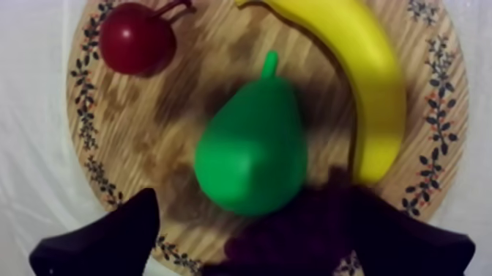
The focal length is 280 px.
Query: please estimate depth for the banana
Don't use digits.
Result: Fifteen centimetres.
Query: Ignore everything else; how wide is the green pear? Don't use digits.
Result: Eight centimetres.
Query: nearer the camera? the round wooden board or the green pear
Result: The green pear.
